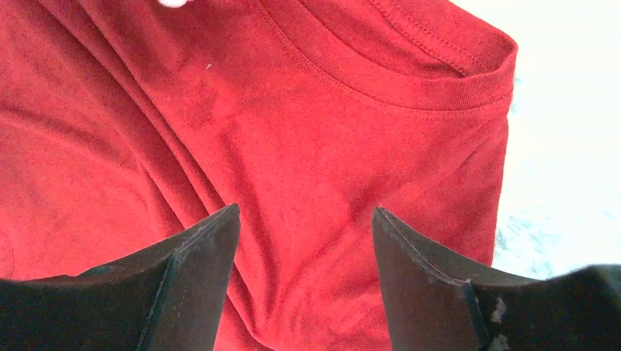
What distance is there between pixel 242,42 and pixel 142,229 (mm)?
172 mm

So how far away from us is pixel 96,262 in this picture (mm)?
281 mm

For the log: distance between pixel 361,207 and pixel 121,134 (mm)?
162 mm

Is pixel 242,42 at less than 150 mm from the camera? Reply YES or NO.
NO

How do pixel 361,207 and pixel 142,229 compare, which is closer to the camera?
Pixel 361,207

